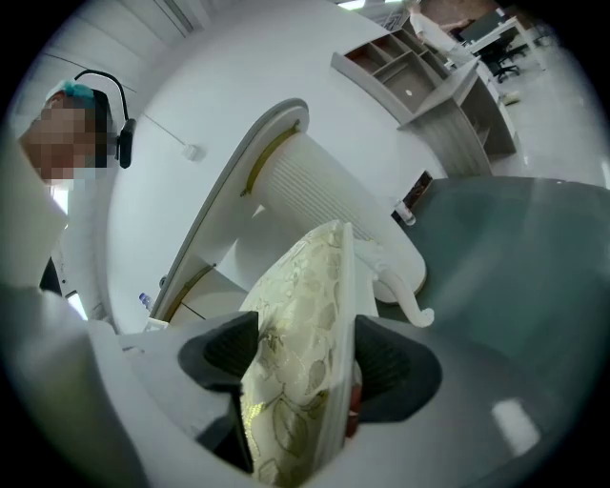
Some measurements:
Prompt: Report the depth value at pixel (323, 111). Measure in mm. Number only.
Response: 625

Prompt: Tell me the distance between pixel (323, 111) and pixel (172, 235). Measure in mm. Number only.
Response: 1319

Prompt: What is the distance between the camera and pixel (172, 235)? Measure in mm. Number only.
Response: 856

